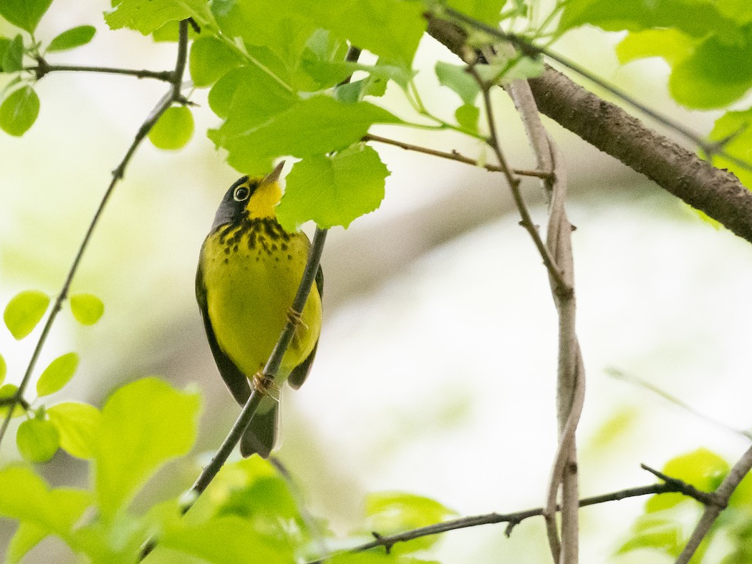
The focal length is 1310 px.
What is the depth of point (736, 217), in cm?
53.2
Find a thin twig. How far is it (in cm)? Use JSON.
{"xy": [90, 230], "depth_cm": 58.7}
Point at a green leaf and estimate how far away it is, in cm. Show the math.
Position in the image: (297, 132)
Endpoints: (217, 145), (389, 112)
Apparent span = sqrt((389 - 217)^2 + (145 - 112)^2) = 175 px
Physical span ≈ 5.6 cm
Depth = focal length * physical span / apparent span = 1310 * 5.6 / 175 = 41.9 cm
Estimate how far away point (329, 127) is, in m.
0.419
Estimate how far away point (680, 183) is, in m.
0.539
